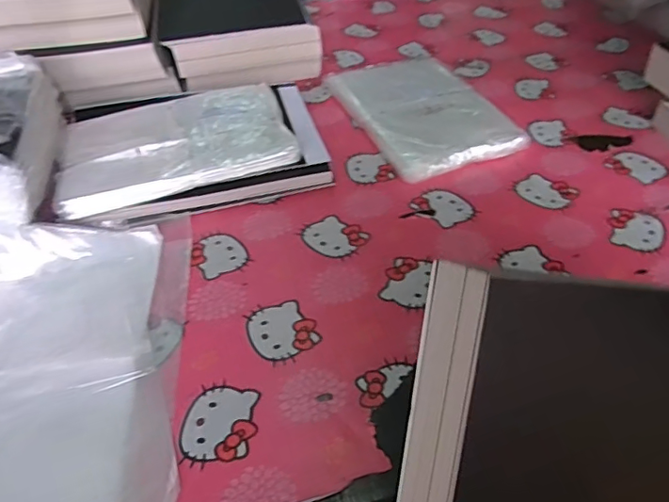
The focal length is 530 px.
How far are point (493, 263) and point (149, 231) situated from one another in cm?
45.7

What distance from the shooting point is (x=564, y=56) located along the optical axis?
109.7 centimetres

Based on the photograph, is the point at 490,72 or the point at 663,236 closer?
the point at 663,236

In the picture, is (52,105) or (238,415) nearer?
(238,415)

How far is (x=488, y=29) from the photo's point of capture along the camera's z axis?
3.909ft

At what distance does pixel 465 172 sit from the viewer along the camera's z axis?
80.9 centimetres

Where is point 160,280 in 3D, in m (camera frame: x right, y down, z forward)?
(-0.217, 0.037, 0.669)

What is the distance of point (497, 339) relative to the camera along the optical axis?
21.85 inches

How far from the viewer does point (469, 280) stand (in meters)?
0.315

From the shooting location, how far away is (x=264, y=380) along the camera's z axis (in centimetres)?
55.9

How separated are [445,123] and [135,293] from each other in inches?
21.01

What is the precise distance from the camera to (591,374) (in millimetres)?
493

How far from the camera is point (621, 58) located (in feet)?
3.532

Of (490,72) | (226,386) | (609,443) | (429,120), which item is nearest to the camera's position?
(609,443)

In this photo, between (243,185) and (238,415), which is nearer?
(238,415)

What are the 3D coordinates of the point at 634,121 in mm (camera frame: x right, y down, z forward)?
(513, -222, 905)

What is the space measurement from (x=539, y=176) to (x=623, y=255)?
0.609ft

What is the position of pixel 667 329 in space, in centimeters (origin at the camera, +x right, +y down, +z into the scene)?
(27.2, 6.4, 42.6)

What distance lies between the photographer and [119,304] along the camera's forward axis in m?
0.638

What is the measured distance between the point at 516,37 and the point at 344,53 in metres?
0.381

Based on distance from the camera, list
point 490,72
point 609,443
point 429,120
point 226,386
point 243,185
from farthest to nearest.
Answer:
point 490,72 > point 429,120 > point 243,185 > point 226,386 > point 609,443

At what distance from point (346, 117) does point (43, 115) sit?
0.478 meters

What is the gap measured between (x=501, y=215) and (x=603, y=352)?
301 millimetres
